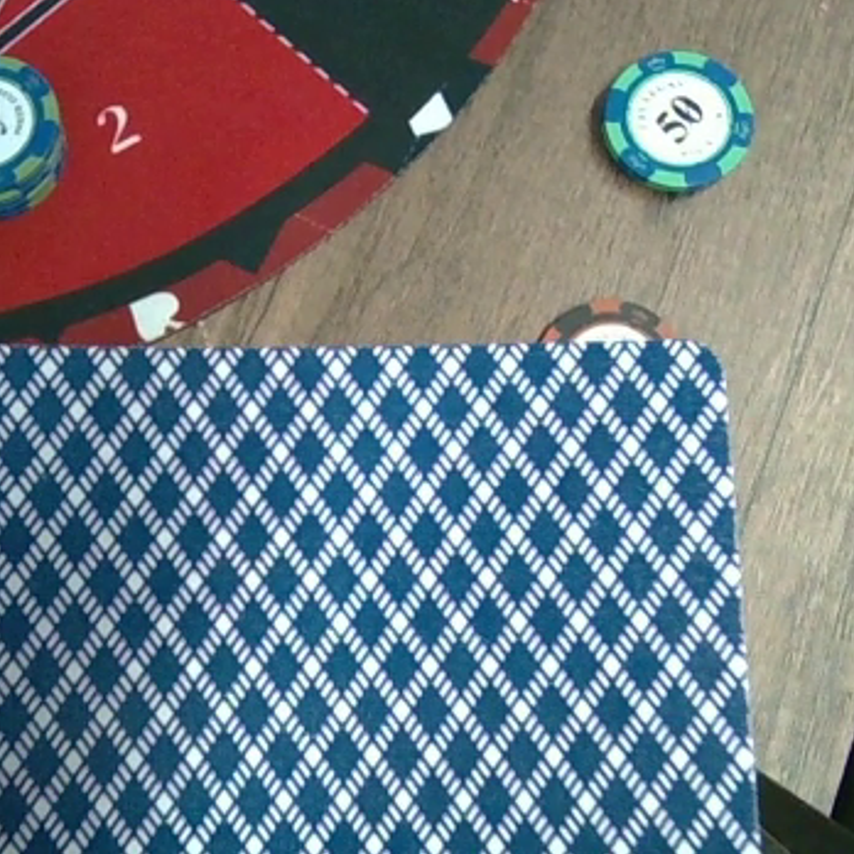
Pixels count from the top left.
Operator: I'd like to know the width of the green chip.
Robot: 4.0 cm
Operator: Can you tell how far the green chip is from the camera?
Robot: 25.9 cm
